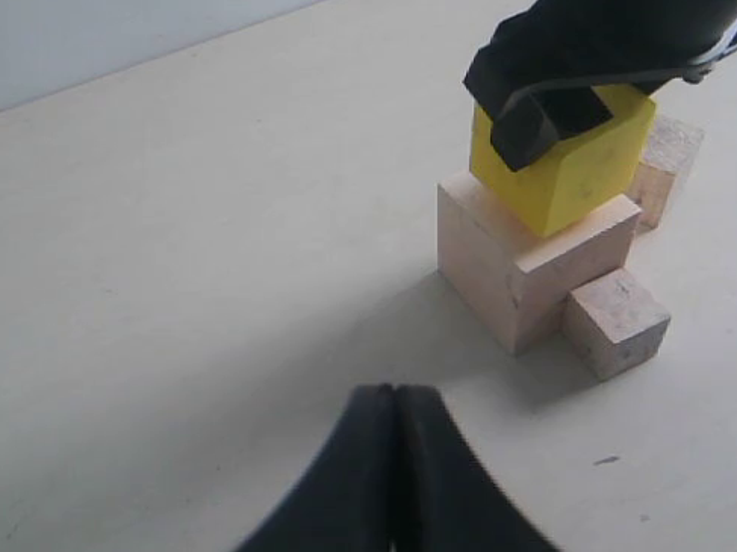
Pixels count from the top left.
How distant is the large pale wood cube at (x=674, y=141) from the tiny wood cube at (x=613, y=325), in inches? about 6 in
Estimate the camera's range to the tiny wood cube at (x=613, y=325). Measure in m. about 0.40 m
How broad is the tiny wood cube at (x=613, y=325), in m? about 0.05 m
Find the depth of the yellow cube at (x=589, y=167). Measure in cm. about 35 cm
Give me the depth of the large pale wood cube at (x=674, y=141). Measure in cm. about 48 cm
